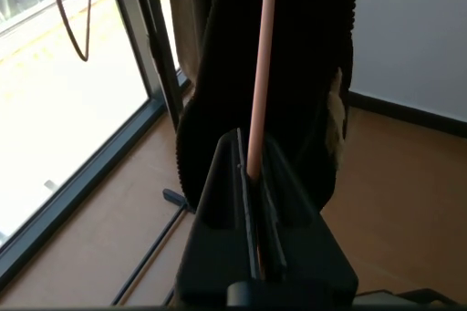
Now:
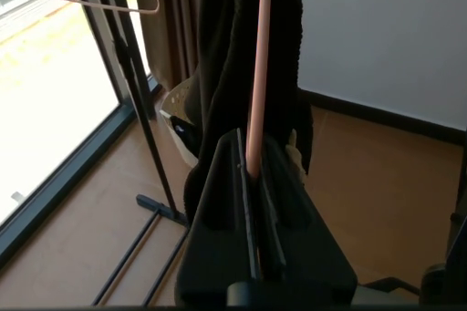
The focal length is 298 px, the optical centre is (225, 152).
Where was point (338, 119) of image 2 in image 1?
[372, 118]
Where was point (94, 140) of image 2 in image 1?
[123, 134]
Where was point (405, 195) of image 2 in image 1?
[443, 201]
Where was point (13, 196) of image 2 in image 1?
[46, 184]
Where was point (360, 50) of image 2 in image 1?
[400, 45]
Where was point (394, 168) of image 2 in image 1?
[432, 171]
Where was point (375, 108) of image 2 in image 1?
[413, 107]
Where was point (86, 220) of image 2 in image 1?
[114, 211]
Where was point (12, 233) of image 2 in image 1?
[45, 220]
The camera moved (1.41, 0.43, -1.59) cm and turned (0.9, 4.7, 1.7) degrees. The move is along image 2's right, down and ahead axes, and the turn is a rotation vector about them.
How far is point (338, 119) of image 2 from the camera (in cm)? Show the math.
Match in image 1: (372, 118)
Lens distortion: small
Without the rotation = (372, 118) rotated by (-0.9, -4.7, -1.7) degrees = (342, 120)
Disparity in x = 342 − 338 = 4 px, too small to triangulate
Depth ≈ 154.9 cm
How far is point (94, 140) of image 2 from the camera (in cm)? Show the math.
Match in image 1: (123, 134)
Lens distortion: small
Without the rotation = (123, 134) rotated by (-0.9, -4.7, -1.7) degrees = (94, 142)
Disparity in y = 142 − 140 = 2 px, too small to triangulate
Depth ≈ 148.9 cm
